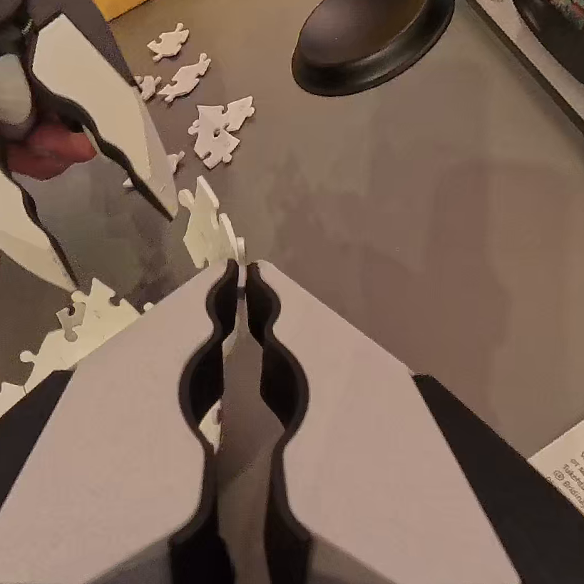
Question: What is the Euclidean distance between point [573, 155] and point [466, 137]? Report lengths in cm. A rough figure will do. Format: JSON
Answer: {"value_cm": 5}

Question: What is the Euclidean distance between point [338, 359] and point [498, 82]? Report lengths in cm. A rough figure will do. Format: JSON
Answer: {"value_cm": 22}

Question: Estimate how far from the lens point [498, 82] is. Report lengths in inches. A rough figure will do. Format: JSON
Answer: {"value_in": 11}

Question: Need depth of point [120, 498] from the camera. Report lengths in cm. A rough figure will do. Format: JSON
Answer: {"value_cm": 7}

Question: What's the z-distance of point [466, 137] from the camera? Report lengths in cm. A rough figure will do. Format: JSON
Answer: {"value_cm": 26}

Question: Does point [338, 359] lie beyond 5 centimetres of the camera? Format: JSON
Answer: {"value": true}

